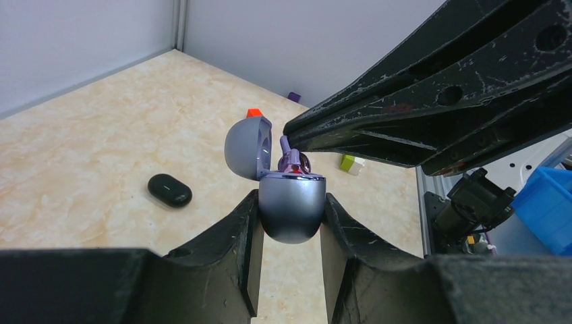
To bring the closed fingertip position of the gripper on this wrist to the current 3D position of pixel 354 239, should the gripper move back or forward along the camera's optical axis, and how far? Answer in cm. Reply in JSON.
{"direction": "back", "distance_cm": 6.4}

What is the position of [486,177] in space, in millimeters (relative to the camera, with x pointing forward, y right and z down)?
(458, 311, 24)

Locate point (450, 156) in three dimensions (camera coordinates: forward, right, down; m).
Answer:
(0.151, 0.083, -0.003)

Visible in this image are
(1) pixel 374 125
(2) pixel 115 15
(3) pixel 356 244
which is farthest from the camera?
(2) pixel 115 15

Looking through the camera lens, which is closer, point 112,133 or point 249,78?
point 112,133

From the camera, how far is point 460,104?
11.2cm

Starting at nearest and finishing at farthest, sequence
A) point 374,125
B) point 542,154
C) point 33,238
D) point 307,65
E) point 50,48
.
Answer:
point 374,125 < point 33,238 < point 542,154 < point 50,48 < point 307,65

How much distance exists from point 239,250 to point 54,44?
2.083 feet

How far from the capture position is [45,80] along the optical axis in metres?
0.52

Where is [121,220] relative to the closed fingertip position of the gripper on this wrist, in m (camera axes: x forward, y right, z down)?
(0.231, -0.223, 0.057)

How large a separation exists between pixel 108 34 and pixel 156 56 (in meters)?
0.15

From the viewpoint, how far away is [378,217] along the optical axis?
540 mm

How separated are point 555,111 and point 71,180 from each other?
502mm

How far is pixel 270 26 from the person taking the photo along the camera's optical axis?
755 millimetres

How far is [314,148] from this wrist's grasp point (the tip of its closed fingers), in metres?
0.03

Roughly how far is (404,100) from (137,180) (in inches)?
16.54

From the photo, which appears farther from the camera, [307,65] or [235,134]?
[307,65]

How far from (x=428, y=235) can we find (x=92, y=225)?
53.9 centimetres

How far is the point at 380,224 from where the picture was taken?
0.53m

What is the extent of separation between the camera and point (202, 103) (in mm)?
638

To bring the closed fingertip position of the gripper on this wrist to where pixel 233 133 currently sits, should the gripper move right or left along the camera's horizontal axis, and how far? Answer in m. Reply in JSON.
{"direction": "left", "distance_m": 0.023}

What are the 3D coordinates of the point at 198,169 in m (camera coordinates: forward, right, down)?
(0.489, -0.154, 0.013)

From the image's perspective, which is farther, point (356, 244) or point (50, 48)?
point (50, 48)

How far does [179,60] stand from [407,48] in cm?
74.2

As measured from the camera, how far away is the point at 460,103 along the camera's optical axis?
112mm

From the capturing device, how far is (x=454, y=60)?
12.1 centimetres

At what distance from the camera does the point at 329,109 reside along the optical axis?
0.14m
